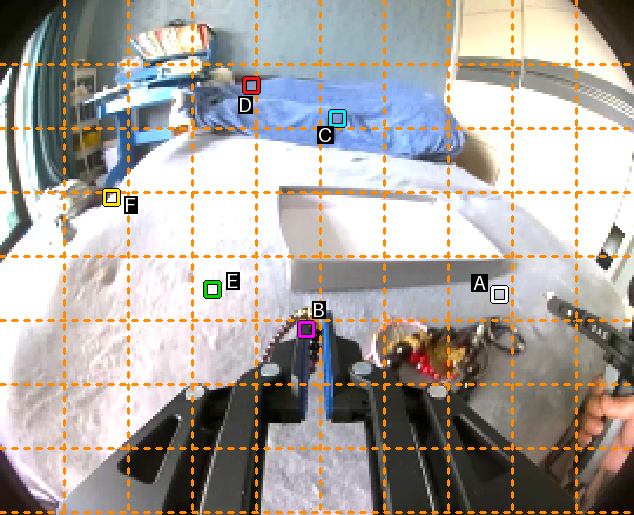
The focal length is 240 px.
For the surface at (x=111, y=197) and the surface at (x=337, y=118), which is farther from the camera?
the surface at (x=337, y=118)
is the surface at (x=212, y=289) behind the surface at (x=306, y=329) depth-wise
yes
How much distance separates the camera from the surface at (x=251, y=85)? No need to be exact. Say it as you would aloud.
one hundred five centimetres
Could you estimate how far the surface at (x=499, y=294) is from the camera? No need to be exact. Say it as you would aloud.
twenty-five centimetres
